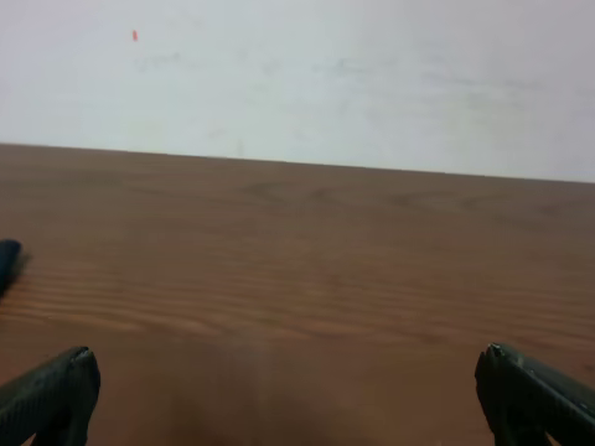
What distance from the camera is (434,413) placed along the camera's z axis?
0.275 m

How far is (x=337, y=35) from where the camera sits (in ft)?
1.748

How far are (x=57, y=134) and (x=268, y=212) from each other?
0.363 meters

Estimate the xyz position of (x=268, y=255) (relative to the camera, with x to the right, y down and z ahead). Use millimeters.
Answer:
(-30, 34, 412)

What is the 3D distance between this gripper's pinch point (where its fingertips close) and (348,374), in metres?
0.219

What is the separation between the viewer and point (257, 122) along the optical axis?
0.591 m

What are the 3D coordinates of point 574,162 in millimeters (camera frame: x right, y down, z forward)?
(435, -94, 636)

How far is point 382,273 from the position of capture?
404mm

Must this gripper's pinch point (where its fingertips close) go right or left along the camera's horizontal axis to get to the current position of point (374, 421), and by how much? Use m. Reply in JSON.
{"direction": "right", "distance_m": 0.054}

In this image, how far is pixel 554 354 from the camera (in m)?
0.330

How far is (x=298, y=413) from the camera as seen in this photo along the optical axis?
0.266 meters

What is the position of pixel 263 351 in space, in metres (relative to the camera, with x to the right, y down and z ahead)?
(-0.026, 0.098, 0.308)

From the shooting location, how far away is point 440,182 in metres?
0.604

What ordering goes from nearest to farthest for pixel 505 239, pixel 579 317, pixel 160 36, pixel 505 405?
pixel 505 405
pixel 579 317
pixel 505 239
pixel 160 36

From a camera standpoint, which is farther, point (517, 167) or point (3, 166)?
point (517, 167)

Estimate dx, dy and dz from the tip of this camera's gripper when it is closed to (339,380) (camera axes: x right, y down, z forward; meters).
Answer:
(0.033, 0.080, 0.196)

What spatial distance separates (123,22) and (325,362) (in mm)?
493

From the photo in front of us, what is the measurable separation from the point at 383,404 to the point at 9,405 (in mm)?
256

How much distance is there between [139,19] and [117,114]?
0.137m

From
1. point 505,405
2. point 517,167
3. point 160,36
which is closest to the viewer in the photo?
point 505,405

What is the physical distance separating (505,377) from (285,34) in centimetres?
53.0

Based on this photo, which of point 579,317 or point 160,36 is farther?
point 160,36

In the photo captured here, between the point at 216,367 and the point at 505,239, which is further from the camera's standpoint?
the point at 505,239

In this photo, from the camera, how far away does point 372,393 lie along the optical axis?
0.932 ft

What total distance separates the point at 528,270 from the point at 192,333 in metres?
0.350

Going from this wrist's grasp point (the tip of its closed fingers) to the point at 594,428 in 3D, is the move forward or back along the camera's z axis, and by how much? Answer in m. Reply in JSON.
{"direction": "back", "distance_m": 0.033}

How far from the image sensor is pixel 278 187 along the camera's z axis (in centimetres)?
54.4
